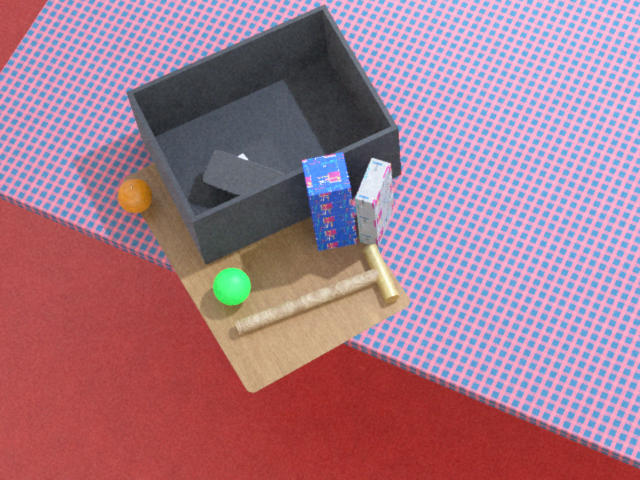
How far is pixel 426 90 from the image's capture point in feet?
10.549

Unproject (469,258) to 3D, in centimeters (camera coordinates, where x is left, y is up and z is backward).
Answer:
(-26.9, -3.3, -305.0)

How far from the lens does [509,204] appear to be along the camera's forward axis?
309.3cm

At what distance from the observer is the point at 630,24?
324.7 centimetres

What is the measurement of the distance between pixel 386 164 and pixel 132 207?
1.600 feet

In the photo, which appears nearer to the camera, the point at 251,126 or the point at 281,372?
the point at 281,372

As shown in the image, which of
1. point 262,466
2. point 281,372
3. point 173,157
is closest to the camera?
point 281,372

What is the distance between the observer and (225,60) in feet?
10.186

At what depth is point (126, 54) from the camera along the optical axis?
330.3cm

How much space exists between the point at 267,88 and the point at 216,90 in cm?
11.5

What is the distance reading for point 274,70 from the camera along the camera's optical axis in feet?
10.520

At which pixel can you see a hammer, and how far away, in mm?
(328,293), 3012 mm

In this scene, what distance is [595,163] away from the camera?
122.75 inches

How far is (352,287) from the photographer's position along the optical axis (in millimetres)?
3018

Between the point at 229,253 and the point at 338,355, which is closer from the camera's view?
the point at 229,253

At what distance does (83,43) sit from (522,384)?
110.4 centimetres

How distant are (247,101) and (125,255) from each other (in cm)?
87.6

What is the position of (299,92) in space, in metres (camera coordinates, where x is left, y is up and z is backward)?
(0.039, 0.281, -3.230)
